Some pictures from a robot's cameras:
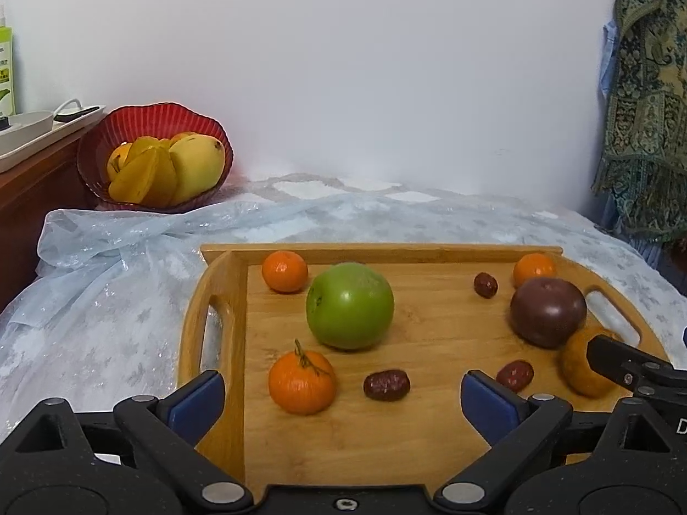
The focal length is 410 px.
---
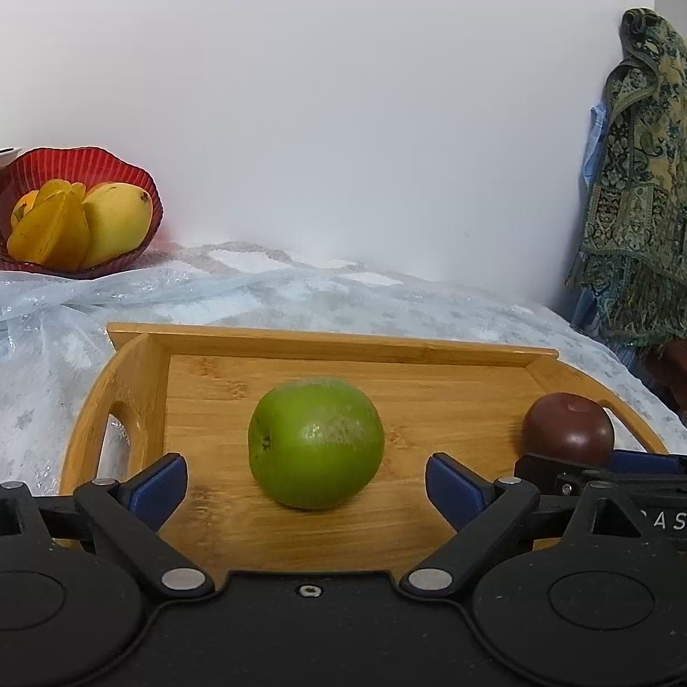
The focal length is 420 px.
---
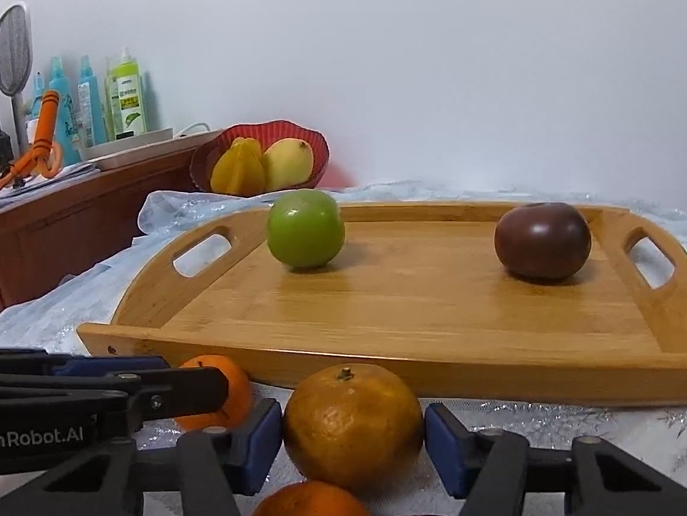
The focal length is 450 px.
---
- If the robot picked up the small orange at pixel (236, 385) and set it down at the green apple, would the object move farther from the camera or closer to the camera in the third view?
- Farther.
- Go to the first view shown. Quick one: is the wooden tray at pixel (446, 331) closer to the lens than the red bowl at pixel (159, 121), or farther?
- Closer.
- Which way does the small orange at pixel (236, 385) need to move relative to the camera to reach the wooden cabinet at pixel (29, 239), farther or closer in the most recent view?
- Farther.
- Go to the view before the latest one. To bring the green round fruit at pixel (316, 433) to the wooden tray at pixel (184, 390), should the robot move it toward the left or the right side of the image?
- Left.
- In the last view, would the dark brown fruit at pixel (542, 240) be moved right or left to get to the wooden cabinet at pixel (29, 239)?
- Left.
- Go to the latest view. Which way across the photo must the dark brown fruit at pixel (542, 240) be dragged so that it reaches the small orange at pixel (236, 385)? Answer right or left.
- Left.
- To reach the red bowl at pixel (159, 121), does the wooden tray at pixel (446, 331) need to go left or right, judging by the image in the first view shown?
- Left.
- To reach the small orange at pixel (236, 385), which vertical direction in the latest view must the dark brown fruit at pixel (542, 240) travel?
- Down.
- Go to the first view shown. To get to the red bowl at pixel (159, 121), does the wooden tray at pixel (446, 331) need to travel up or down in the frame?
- Up.
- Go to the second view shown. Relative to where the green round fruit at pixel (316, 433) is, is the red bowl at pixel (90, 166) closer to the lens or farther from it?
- Farther.
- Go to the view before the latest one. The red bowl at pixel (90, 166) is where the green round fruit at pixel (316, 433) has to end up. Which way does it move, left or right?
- Left.
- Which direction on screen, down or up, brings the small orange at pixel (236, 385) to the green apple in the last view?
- Up.
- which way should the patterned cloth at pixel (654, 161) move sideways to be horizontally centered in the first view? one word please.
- Left.
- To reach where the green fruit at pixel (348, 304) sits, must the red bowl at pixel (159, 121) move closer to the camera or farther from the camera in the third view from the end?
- Closer.
